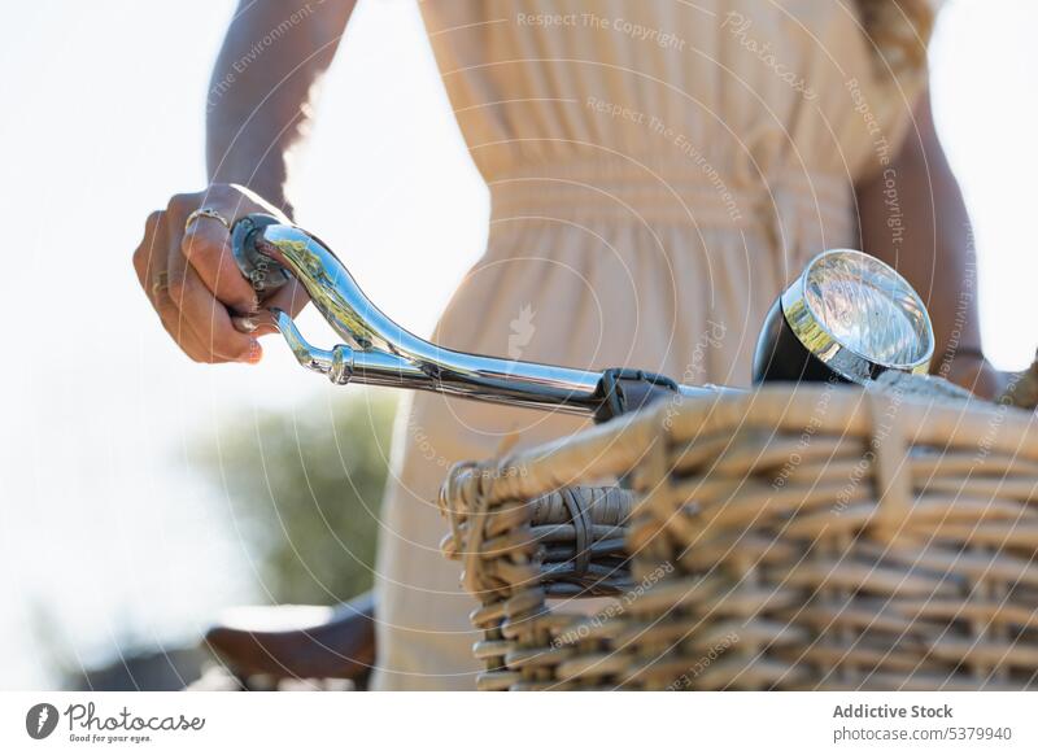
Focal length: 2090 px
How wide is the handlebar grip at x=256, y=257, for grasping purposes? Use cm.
Roughly 4.1 cm.
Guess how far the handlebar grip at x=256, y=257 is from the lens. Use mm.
It's roughly 1014 mm from the lens.
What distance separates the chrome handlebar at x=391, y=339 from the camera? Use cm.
About 95.6 cm from the camera.
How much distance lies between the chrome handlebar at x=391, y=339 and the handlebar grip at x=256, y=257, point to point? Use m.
They're about 0.099 m apart.
